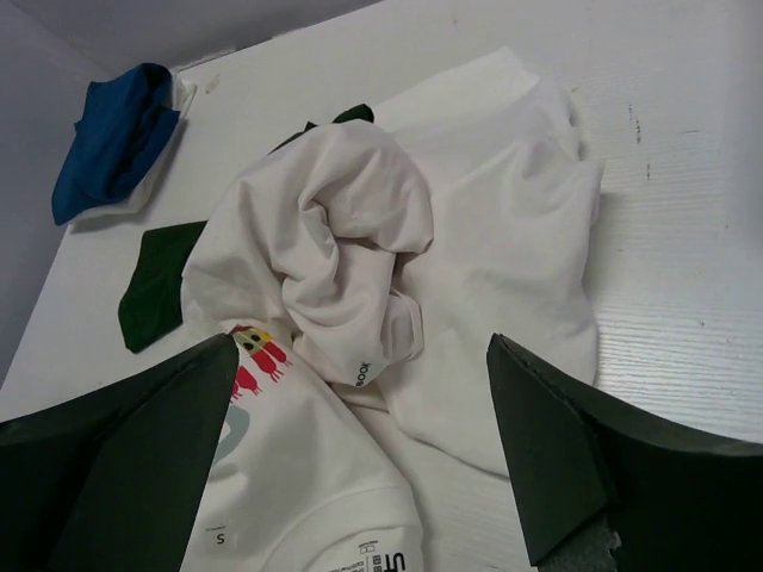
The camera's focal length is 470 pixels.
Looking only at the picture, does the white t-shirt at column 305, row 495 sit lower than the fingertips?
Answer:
yes
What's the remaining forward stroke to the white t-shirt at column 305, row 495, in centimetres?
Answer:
0.8
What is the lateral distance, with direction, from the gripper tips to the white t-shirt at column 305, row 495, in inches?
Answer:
left: 1.7
